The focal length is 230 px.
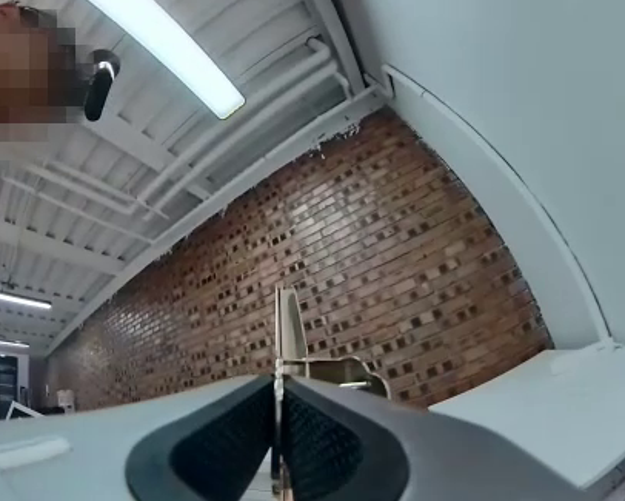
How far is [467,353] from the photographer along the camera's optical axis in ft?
3.036

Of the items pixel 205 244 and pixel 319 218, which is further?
pixel 205 244

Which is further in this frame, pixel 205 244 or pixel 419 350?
pixel 205 244

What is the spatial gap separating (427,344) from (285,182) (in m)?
1.346

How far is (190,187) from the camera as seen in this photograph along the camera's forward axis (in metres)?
1.822

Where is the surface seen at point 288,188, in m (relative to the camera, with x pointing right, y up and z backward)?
(-0.164, 0.440, -1.626)

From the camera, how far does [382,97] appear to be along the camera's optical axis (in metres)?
1.530

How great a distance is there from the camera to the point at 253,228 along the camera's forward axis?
5.370 feet

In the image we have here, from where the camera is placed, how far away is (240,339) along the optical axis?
1.390 meters

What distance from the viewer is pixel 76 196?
1474 mm

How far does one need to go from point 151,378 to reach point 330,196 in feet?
6.960

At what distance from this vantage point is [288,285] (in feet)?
4.536

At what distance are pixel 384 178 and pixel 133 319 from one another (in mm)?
2635

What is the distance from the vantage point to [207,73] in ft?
3.198

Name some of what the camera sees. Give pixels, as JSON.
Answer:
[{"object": "table", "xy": [578, 390]}, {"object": "board", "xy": [284, 329]}]

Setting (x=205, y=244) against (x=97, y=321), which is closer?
(x=205, y=244)

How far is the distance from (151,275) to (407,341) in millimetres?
2300

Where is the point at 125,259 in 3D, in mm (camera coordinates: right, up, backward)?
(-2466, -107, -2502)
